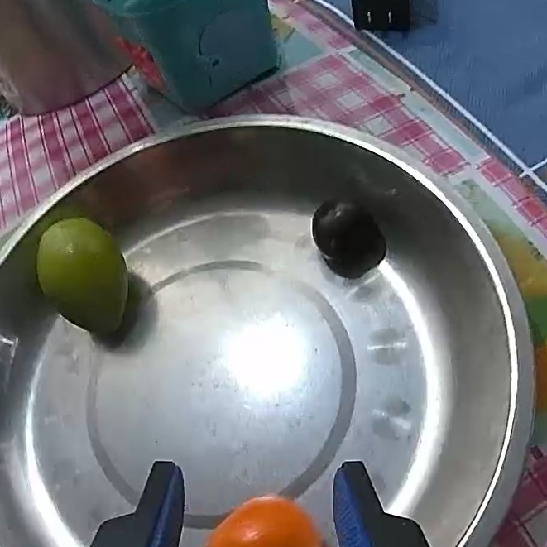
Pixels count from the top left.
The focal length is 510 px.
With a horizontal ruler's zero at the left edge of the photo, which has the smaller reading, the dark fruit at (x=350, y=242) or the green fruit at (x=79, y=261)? the green fruit
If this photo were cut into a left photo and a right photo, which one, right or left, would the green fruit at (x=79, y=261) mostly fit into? left
